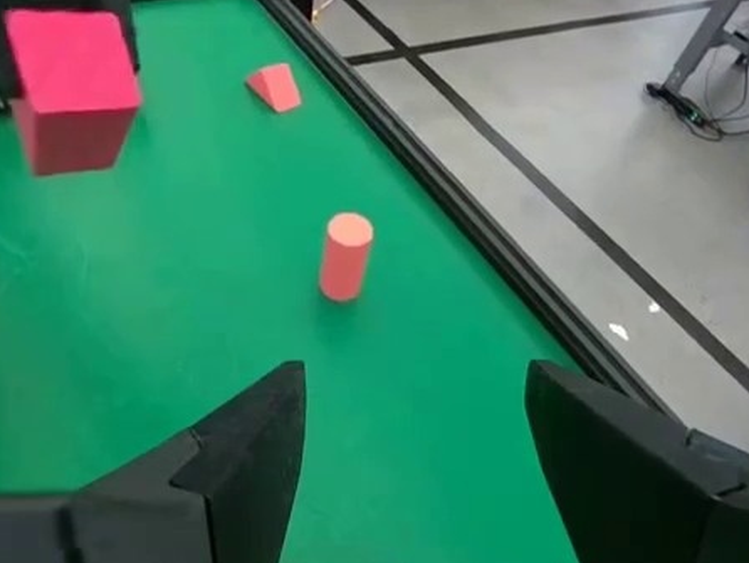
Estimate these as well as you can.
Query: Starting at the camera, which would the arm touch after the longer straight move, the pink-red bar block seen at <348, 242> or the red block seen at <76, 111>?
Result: the pink-red bar block
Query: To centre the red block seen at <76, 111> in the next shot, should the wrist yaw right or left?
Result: left
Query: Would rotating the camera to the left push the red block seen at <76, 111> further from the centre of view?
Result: no
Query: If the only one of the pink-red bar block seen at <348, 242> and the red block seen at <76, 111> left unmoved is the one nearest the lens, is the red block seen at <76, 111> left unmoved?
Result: yes
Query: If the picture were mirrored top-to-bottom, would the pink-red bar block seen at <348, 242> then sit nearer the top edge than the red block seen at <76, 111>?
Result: yes
